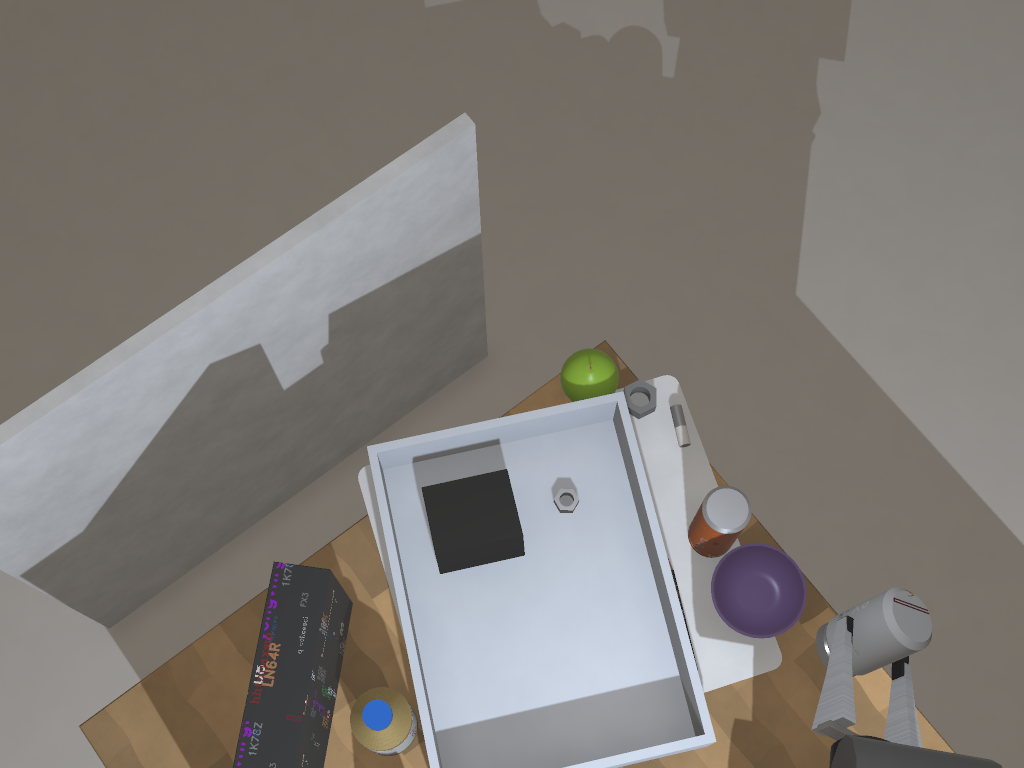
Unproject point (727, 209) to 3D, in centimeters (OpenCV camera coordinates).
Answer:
(39.0, -31.6, 243.1)

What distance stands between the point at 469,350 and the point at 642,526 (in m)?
0.766

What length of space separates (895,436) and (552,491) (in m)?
0.936

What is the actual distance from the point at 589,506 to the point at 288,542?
815 mm

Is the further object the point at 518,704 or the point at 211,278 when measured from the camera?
the point at 211,278

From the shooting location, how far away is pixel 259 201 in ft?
8.000

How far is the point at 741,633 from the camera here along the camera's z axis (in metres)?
1.495

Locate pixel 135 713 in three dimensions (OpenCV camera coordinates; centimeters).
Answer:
(-42.1, 36.8, 150.0)

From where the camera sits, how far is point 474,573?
1548mm

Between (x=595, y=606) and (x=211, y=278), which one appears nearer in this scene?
(x=595, y=606)

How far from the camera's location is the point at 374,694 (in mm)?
1403

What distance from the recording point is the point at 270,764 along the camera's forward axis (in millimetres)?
1289

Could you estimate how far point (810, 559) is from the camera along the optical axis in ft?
7.289

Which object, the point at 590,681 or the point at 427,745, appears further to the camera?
the point at 590,681

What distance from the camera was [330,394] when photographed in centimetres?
199.1

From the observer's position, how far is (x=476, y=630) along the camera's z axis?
5.008 ft

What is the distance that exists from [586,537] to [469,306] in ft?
2.022
